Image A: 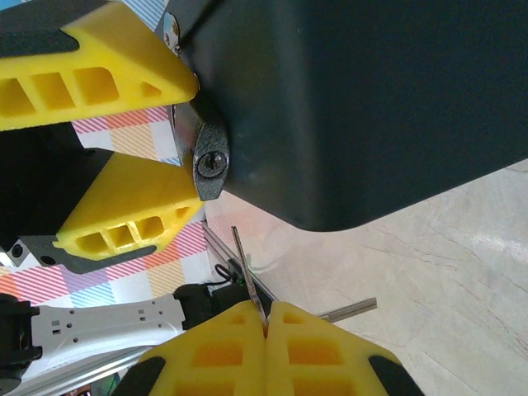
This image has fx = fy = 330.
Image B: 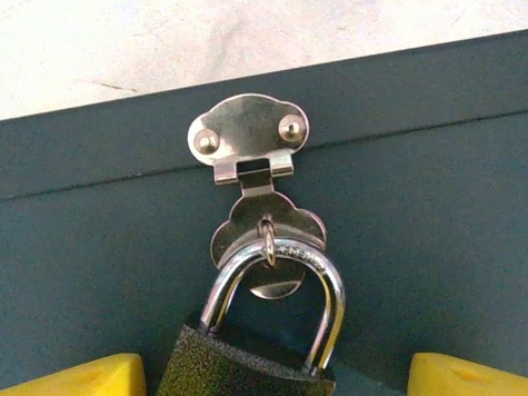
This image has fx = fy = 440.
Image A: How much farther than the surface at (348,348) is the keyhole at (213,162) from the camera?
1.5 in

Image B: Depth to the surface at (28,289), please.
3.8 in

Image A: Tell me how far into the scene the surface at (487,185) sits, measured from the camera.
6.3 in

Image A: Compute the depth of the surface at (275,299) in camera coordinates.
19.1 in

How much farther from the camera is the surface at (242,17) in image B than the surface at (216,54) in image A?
4.7 in

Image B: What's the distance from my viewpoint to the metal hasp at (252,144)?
3.5 in

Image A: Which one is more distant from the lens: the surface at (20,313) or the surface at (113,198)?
the surface at (20,313)

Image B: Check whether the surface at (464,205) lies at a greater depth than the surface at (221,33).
no

